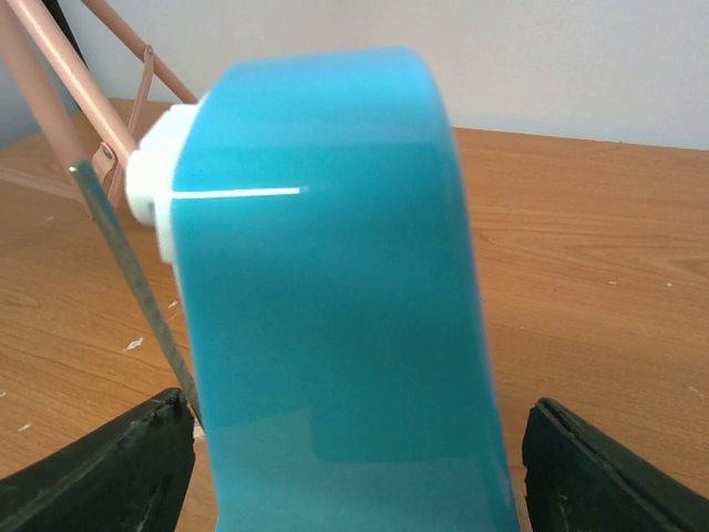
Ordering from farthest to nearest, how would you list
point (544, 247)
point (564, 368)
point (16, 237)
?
point (16, 237) > point (544, 247) > point (564, 368)

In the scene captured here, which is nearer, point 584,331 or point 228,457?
point 228,457

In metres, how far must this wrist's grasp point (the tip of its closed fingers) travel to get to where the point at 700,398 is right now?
0.224

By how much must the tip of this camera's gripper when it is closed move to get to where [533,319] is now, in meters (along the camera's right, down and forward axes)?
(0.112, 0.003, 0.179)

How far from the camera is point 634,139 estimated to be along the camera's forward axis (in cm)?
44.1

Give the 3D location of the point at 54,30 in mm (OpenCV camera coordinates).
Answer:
(-145, -113, 207)

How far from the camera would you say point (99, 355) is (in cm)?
28.0

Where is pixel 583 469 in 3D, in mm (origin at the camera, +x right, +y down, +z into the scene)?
(41, 37, 76)

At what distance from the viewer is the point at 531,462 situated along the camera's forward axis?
9.7 cm

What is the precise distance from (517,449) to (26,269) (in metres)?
0.392

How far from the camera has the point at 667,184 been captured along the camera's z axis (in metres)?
0.376

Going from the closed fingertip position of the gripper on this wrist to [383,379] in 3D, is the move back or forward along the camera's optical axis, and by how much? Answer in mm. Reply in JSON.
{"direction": "back", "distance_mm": 37}

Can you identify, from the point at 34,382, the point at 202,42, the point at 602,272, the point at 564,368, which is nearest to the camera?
the point at 564,368

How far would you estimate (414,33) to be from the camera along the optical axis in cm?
46.0

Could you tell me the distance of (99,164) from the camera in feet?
0.744

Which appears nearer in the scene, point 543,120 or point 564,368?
point 564,368

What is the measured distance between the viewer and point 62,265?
1.170 feet

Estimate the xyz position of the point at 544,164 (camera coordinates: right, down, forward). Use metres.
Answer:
(0.184, -0.096, 0.418)

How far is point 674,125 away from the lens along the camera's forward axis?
1.378 ft

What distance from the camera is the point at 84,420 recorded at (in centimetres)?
24.4

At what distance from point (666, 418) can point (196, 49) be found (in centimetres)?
63.3

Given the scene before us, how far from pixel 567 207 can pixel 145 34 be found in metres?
0.589

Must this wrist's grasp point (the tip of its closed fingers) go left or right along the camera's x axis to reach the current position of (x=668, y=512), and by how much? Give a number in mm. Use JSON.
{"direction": "right", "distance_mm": 42}

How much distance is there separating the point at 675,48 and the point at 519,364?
34.3 cm

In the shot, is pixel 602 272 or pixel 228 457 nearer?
pixel 228 457

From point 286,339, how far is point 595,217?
36.0 centimetres

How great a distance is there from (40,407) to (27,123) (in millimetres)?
584
